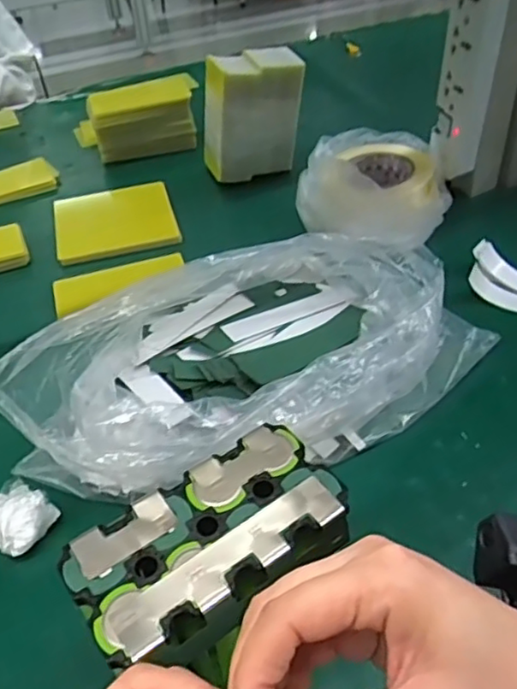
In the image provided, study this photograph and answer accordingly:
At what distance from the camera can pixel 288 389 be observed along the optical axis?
1.486 feet

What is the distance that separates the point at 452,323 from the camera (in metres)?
0.580

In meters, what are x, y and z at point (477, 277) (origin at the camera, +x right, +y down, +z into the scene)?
(0.217, -0.067, 0.627)

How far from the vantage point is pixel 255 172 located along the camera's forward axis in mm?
826

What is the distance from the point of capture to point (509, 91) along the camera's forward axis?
0.669 metres

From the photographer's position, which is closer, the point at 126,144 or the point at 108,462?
the point at 108,462

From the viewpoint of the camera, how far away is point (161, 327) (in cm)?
57.2

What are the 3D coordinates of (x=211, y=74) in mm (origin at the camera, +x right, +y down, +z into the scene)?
(-57, -328, 759)

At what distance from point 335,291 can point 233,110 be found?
0.287 metres

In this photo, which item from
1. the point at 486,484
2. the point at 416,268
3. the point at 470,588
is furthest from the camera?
the point at 416,268

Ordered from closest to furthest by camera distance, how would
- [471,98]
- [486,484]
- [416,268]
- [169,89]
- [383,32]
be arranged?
[486,484], [416,268], [471,98], [169,89], [383,32]

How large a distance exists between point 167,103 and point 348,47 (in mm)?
437

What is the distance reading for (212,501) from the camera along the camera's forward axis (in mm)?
324

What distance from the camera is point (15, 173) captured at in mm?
856

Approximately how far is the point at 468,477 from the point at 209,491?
249mm

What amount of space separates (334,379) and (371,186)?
265 millimetres

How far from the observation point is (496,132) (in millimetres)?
700

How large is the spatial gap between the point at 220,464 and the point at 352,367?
0.172 meters

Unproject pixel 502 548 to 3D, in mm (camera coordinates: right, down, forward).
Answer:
(113, 94, 296)

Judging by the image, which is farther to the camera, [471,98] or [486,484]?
[471,98]

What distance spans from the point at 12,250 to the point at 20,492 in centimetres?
35.8

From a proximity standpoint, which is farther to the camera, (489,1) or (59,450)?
(489,1)

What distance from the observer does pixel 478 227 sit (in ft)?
2.462
